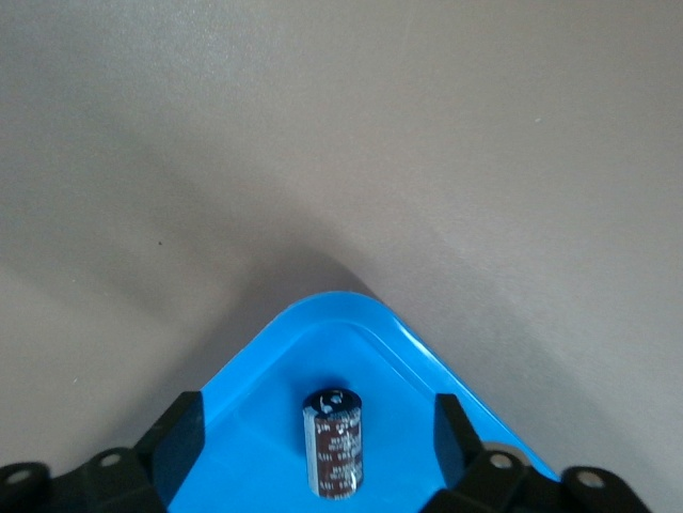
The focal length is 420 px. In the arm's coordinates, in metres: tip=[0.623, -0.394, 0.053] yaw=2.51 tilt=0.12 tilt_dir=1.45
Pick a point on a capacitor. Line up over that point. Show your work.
Capacitor: at (333, 408)
Where the gripper would land: (319, 359)
Error right in the image ~ 0.007 m
Error up in the image ~ -0.017 m
Image right, in the arm's axes = (cos(yaw), sin(yaw)) = (cos(2.51), sin(2.51)) = (-0.807, 0.590)
Image up, in the arm's axes = (-sin(yaw), cos(yaw)) = (-0.590, -0.807)
Move = error right * image right + error up * image up = 0.007 * (-0.807, 0.590) + (-0.017) * (-0.590, -0.807) = (0.004, 0.018) m
Target = tip + move = (0.623, -0.394) + (0.004, 0.018) = (0.627, -0.376) m
Length of the move = sqrt(0.004**2 + 0.018**2) = 0.018 m
Lined up before the move (within 0.02 m)? 0.018 < 0.02, so yes
